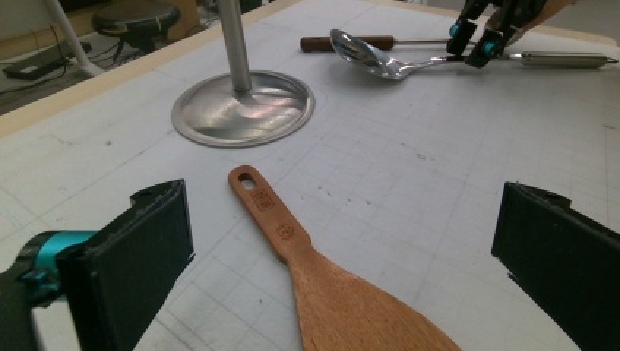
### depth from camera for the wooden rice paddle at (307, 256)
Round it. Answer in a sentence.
The photo places the wooden rice paddle at (307, 256) at a depth of 20 cm.

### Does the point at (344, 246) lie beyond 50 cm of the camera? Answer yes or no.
No.

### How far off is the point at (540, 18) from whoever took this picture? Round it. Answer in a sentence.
The distance from the camera to the point at (540, 18) is 35 cm.

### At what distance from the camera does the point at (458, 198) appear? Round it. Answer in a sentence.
Along the camera's viewing axis, the point at (458, 198) is 24 cm out.

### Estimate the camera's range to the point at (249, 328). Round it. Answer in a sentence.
The distance from the camera to the point at (249, 328) is 17 cm.

